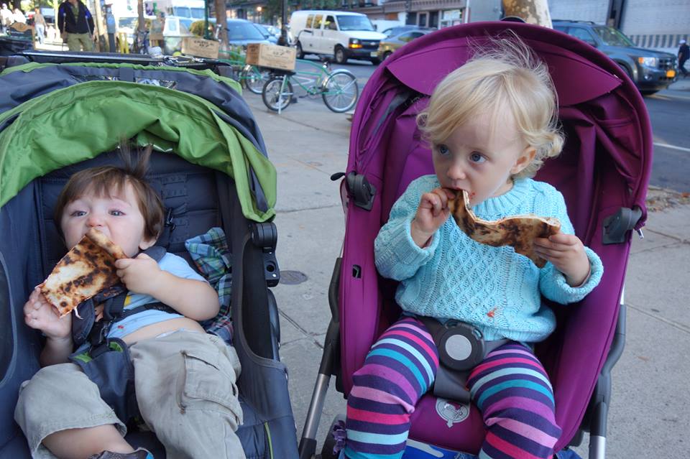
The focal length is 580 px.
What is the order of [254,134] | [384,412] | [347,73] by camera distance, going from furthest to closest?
[347,73]
[254,134]
[384,412]

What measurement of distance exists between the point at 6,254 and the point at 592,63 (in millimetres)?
1980

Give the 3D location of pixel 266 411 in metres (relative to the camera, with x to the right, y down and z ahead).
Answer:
(-0.23, 0.54, 1.71)

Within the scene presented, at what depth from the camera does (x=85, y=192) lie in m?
1.99

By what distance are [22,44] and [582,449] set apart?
188 inches

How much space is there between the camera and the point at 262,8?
144 ft

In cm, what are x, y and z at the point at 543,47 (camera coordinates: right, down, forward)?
(69, -63, 201)

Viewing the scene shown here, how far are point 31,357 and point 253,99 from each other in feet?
32.7

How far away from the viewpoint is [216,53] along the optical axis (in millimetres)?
10422

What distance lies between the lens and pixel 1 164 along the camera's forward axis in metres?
1.82

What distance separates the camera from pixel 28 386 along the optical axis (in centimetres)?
165

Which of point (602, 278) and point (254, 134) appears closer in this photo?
point (602, 278)

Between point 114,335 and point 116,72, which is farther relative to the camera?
point 116,72

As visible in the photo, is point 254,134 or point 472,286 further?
point 254,134

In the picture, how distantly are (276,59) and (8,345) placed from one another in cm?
828

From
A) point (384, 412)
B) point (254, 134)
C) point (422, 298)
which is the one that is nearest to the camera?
point (384, 412)

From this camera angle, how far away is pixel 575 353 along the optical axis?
1.69 m

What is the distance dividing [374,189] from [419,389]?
70 cm

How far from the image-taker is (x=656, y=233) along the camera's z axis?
476 centimetres

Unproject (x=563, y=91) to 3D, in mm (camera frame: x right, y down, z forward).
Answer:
(759, -479, 2014)

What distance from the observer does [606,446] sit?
7.77 feet

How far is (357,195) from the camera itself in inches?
74.7

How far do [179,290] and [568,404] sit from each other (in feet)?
4.24
